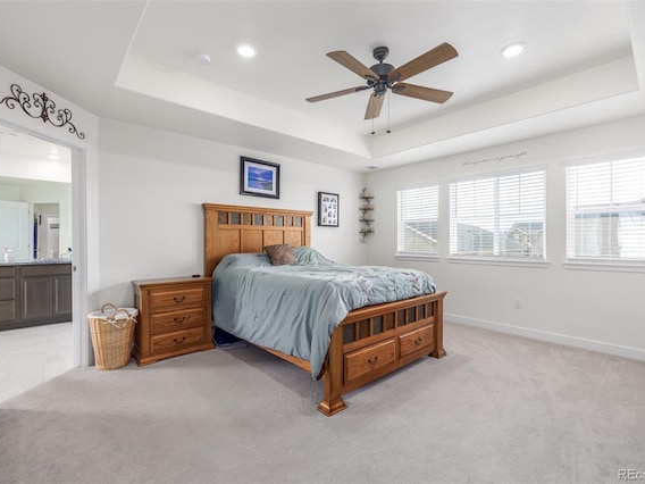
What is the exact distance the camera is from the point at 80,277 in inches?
126

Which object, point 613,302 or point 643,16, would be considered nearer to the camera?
point 643,16

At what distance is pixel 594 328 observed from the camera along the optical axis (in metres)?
3.51

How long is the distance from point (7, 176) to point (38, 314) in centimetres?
230

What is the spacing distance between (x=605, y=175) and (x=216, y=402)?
4480 mm

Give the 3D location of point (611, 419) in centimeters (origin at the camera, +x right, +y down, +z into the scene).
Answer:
(196, 120, 213)

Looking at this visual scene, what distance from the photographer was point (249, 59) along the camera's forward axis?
9.32 ft

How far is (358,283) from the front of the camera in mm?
2612

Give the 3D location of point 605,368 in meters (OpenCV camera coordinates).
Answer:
(2.69, 1.20, 2.99)

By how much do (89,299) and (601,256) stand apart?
5.42m

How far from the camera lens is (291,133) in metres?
3.88

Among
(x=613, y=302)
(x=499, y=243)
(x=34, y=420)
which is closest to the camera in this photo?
(x=34, y=420)

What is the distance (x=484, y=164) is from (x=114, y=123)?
4.56 meters

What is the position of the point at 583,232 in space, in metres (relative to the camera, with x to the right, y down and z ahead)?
(2.99, -0.11, 3.62)

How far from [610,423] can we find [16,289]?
658 cm

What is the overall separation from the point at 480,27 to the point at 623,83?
1.46m

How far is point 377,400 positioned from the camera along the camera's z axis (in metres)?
2.44

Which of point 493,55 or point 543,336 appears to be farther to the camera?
point 543,336

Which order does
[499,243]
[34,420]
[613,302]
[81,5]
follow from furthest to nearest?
1. [499,243]
2. [613,302]
3. [34,420]
4. [81,5]

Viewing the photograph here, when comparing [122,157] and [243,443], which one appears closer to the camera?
[243,443]

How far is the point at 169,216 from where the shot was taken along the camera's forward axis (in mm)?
3800

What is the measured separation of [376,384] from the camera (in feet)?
8.88

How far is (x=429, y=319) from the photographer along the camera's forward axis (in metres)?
3.25
